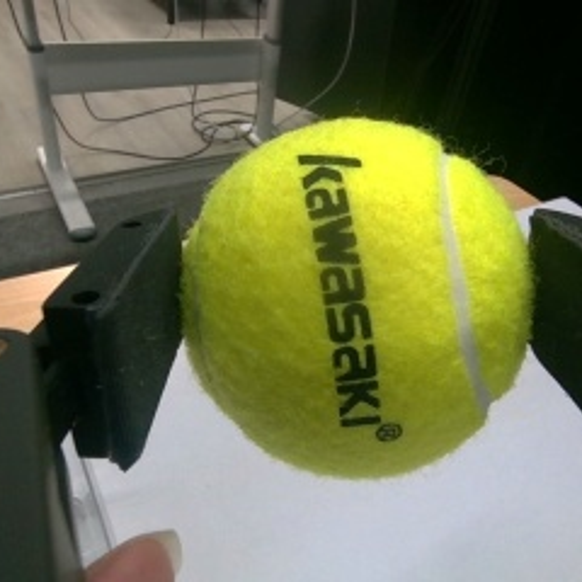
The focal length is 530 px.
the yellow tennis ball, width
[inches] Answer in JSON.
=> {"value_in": 2.2}
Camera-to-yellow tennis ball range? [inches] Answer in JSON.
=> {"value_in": 2.7}
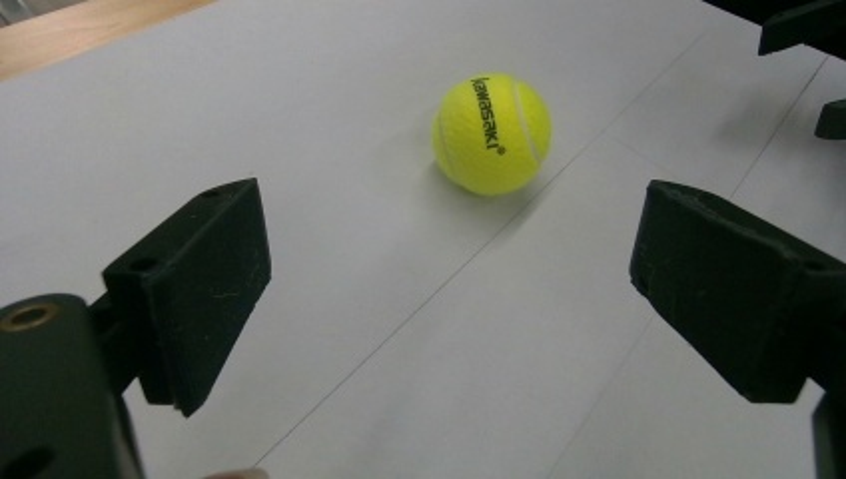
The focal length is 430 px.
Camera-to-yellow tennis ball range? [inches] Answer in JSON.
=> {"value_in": 8.5}
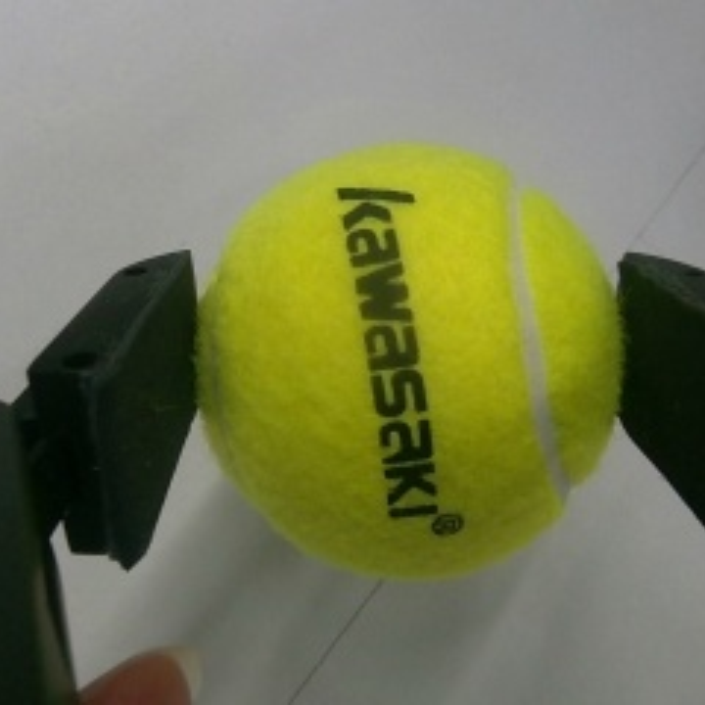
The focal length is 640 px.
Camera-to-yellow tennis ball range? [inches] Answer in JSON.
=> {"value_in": 2.7}
